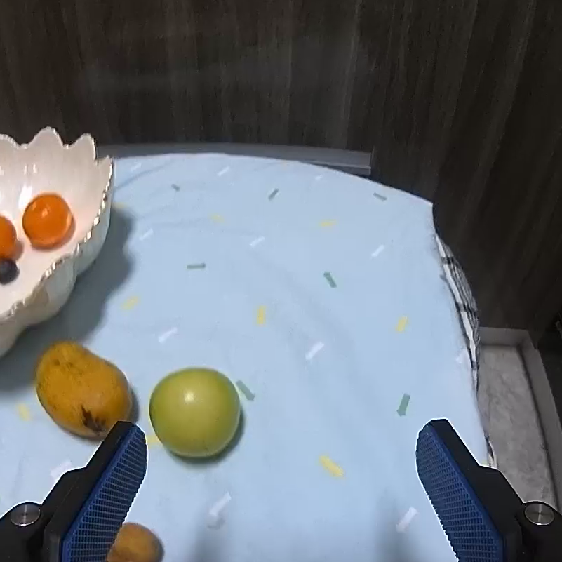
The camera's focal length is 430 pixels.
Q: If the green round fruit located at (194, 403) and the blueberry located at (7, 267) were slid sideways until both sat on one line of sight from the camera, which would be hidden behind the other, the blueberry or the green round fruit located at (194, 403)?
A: The blueberry.
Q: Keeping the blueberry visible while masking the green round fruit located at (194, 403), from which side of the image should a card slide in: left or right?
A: Right.
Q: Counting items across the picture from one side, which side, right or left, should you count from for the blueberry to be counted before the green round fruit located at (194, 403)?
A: Left.
